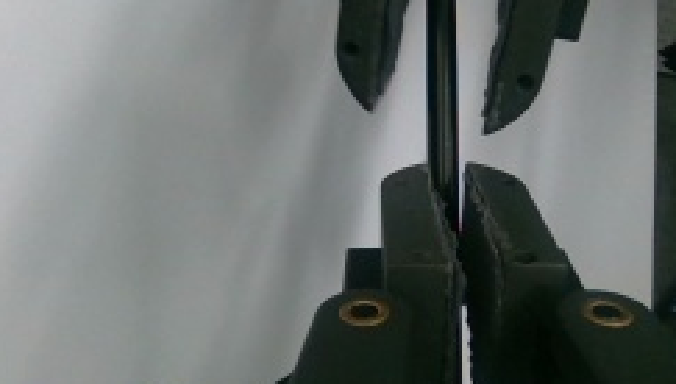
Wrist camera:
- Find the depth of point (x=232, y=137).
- Around 20.2 cm.
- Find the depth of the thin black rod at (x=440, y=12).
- Around 9.6 cm.
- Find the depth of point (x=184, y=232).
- Around 19.1 cm.
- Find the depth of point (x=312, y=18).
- Around 21.8 cm.
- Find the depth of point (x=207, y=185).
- Around 19.7 cm.
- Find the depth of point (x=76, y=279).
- Around 18.7 cm.
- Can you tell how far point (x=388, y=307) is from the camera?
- Roughly 7.1 cm.
